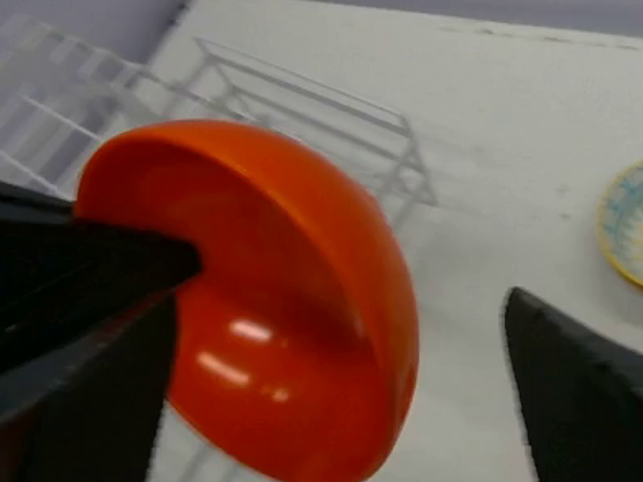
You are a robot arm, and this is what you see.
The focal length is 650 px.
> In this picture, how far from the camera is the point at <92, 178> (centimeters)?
19.0
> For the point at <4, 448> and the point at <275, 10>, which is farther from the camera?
point at <275, 10>
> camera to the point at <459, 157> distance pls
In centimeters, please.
61.9
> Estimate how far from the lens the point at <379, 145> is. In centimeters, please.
66.0
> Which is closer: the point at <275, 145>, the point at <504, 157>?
point at <275, 145>
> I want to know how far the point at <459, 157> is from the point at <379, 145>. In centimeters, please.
8.7
